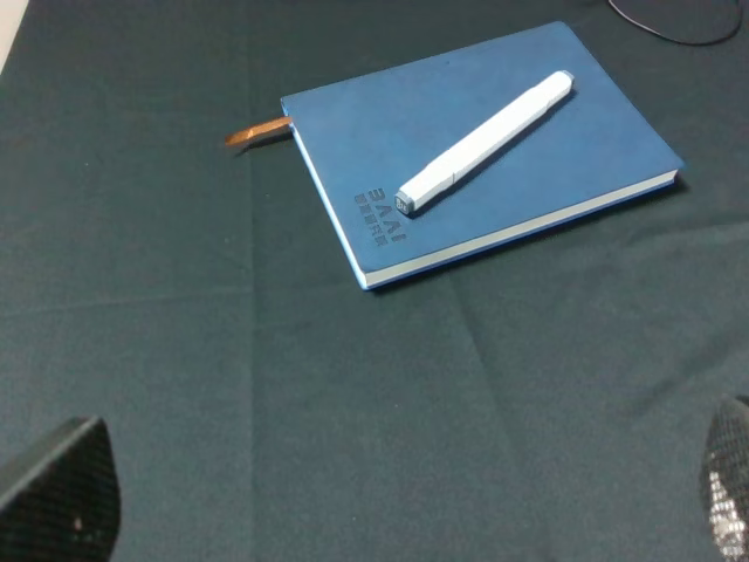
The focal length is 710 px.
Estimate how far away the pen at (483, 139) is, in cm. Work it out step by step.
Real span ~ 1.8 cm
Endpoints: (476, 129), (493, 152)
Span in the image = sqrt((493 - 476)**2 + (152 - 129)**2) = 29 px
Depth = focal length * real span / span in the image = 710 * 1.8 / 29 = 44.1 cm
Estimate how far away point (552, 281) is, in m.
0.404
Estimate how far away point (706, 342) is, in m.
0.381
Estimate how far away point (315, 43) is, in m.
0.523
